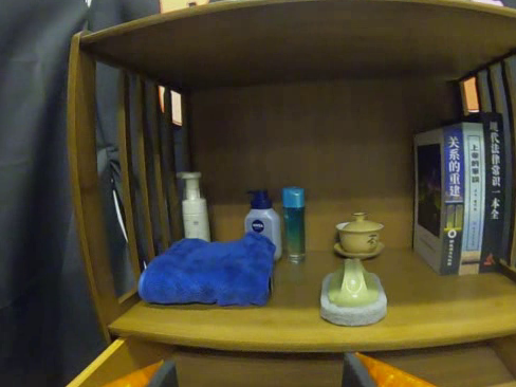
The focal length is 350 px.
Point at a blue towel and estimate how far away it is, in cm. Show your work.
Position in the image: (204, 273)
Endpoints: (146, 269), (272, 269)
Span in the image = 272 - 146 = 126 px
Physical span: about 15.8 cm
Depth = focal length * physical span / span in the image = 350 * 15.8 / 126 = 43.9 cm
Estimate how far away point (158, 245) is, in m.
0.52
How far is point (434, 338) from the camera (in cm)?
29.9
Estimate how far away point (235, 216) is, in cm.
68.6
